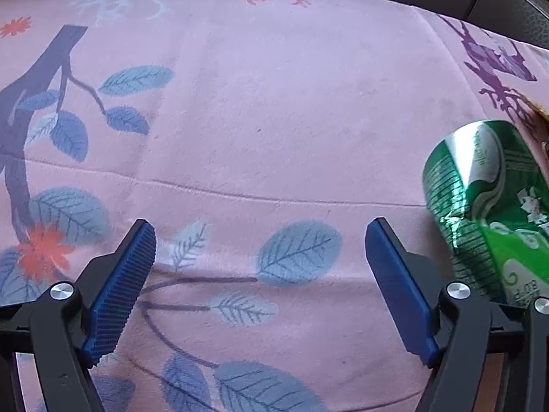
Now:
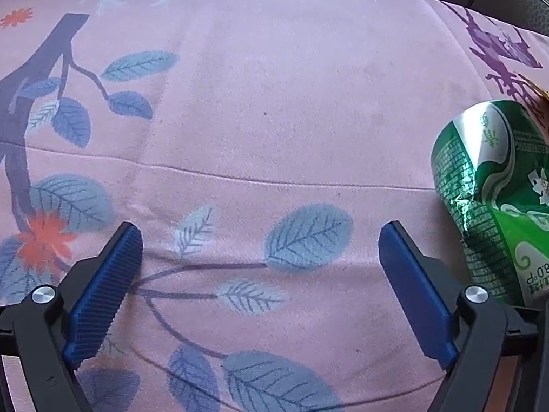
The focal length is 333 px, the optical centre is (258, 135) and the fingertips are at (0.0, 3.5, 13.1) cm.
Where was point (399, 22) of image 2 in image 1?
[393, 36]
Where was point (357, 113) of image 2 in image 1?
[348, 130]
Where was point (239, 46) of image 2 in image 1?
[234, 61]
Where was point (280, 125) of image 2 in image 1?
[272, 142]
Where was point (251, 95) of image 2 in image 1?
[244, 111]
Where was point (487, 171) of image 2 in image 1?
[478, 190]
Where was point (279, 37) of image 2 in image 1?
[273, 53]
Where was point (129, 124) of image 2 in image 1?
[125, 140]
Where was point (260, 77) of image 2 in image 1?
[253, 93]
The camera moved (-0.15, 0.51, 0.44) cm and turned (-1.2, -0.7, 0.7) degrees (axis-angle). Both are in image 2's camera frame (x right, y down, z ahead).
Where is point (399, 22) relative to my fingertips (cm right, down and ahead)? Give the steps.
Match in image 1: (393, 36)
Lens distortion: too large to triangulate
Estimated depth ≈ 28.0 cm
Right of the camera ≈ 13.2 cm
Down from the camera ≈ -10.7 cm
From the fingertips = (right, down, depth) - fingertips = (13.2, -10.7, 28.0) - (0.0, 3.5, 13.1) = (13.2, -14.2, 14.9) cm
Between the fingers? no
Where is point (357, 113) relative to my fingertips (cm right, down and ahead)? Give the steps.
Match in image 1: (348, 130)
Lens distortion: small
Without the rotation = (348, 130) rotated by (1.2, 0.7, -0.7) degrees = (352, 122)
Parallax in y = 122 - 113 = 9 px, too small to triangulate
Estimated depth ≈ 18.5 cm
Right of the camera ≈ 5.7 cm
Down from the camera ≈ -1.3 cm
From the fingertips = (right, down, depth) - fingertips = (5.7, -1.3, 18.5) - (0.0, 3.5, 13.1) = (5.7, -4.8, 5.4) cm
Between the fingers? no
